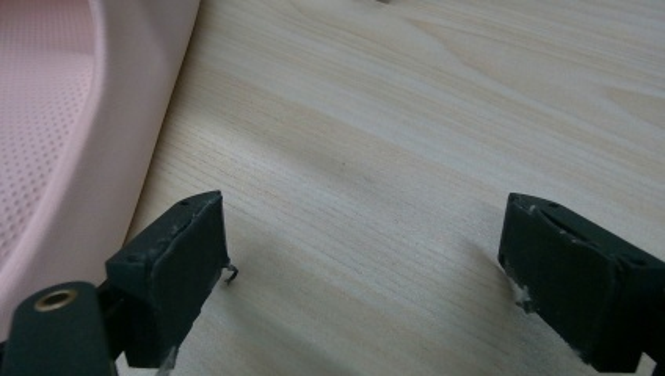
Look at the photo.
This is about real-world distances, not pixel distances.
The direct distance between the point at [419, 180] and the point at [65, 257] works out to 4.3 inches.
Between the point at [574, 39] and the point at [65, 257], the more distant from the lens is the point at [574, 39].
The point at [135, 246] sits 2.5 inches from the camera.
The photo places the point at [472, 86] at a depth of 5.5 inches.
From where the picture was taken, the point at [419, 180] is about 4.7 inches away.
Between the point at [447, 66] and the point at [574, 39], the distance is 2.4 inches.
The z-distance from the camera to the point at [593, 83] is 5.5 inches.
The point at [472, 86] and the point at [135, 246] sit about 5.2 inches from each other.
